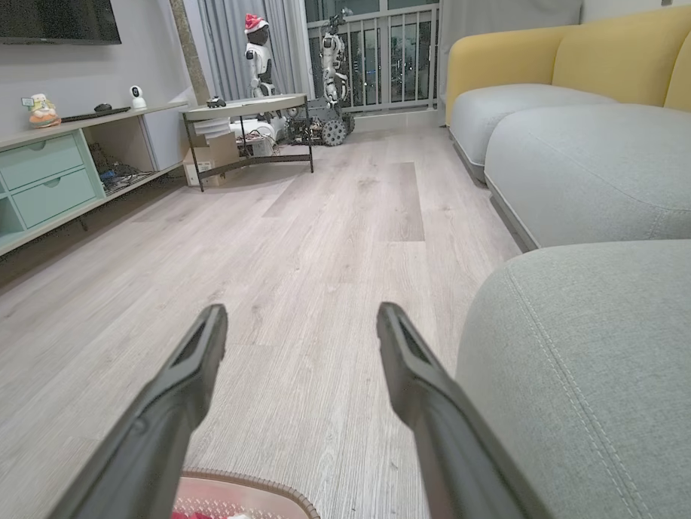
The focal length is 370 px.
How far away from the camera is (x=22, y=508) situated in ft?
1.888

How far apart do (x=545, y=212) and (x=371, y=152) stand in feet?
6.421

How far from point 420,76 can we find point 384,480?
381.5 centimetres

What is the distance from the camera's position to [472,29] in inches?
127.70

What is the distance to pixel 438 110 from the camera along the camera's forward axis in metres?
3.637

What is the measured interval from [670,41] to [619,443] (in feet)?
6.070

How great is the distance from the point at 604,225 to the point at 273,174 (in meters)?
2.090

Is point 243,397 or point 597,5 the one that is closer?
point 243,397

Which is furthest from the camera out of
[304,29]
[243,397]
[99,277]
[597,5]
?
[304,29]

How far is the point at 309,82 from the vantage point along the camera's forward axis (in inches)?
141.94

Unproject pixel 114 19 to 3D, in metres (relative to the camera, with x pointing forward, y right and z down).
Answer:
(2.242, -1.496, -1.567)

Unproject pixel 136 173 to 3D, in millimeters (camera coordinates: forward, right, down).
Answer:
(2045, -1205, -495)

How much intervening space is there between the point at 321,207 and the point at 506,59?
70.15 inches

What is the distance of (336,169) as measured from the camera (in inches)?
97.80

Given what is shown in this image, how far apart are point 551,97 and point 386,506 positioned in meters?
1.818

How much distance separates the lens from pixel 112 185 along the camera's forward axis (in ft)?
6.004

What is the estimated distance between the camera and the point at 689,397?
0.957ft

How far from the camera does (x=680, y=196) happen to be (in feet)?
2.150

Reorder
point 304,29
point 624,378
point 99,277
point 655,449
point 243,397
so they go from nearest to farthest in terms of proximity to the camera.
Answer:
point 655,449 < point 624,378 < point 243,397 < point 99,277 < point 304,29

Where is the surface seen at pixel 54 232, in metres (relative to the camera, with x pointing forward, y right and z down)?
(1.867, -1.583, -0.144)

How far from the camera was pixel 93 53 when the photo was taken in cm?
206.1

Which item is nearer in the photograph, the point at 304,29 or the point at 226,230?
the point at 226,230

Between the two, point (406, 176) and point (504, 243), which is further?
point (406, 176)
